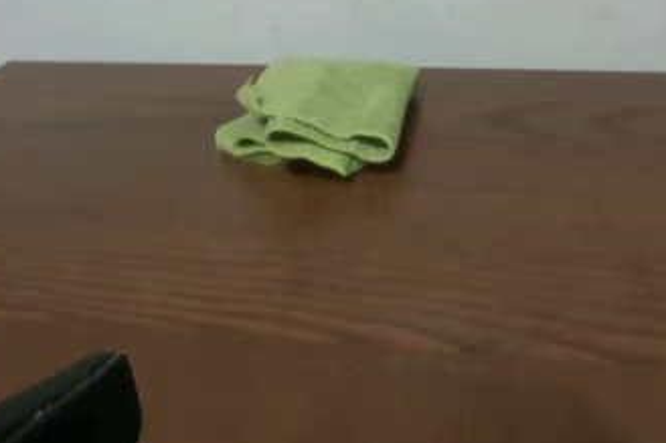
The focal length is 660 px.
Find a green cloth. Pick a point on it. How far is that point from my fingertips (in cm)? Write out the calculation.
Where the fingertips would meet: pixel (425, 391), depth: about 9.5 cm
Green cloth: pixel (326, 106), depth: about 48.2 cm
Forward = object depth - fingertip depth = 48.2 - 9.5 = 38.7 cm
Right of the fingertips: about -7.6 cm
Down from the fingertips: about -7.3 cm
Total distance = sqrt(forward^2 + right^2 + down^2) = sqrt(38.7^2 + (-7.6)^2 + (-7.3)^2) = 40.1 cm
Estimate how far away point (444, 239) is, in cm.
40.3
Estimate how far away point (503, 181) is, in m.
0.456
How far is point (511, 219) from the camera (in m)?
0.418
